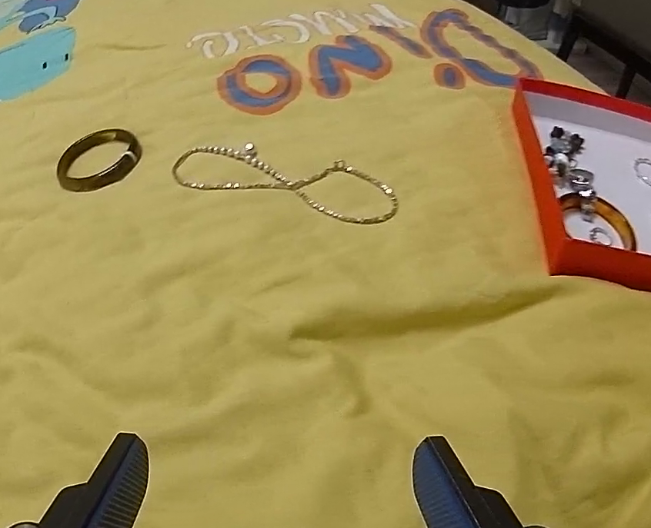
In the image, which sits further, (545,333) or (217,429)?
(545,333)

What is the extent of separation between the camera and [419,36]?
0.525 metres

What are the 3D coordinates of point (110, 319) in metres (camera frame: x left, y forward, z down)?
(0.130, 0.265, 0.032)

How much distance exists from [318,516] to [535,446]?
0.111 meters

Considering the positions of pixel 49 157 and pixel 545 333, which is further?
pixel 49 157

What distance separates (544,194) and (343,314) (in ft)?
0.580

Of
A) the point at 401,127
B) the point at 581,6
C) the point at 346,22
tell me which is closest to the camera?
the point at 401,127

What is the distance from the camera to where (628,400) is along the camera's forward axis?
0.231 m

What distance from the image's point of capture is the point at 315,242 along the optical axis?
0.302 metres

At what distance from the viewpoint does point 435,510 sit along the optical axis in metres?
0.097

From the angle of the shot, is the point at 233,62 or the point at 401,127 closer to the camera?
the point at 401,127

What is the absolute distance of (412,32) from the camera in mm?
533

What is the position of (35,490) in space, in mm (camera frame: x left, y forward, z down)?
(153, 195, 118)

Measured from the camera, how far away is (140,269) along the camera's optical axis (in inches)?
11.37

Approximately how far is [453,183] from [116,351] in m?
0.260

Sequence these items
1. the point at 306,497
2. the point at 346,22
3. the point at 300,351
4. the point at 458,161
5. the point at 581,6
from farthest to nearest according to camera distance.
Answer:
the point at 581,6 → the point at 346,22 → the point at 458,161 → the point at 300,351 → the point at 306,497

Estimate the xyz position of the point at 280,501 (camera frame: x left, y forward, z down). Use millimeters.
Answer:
(19, 196, 108)

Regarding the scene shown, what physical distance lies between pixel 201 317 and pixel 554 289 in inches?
8.67

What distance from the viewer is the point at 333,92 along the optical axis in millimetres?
427

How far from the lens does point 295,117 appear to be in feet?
1.306

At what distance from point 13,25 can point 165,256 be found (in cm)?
83.4

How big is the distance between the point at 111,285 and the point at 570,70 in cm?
58.7

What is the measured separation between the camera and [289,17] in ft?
1.898
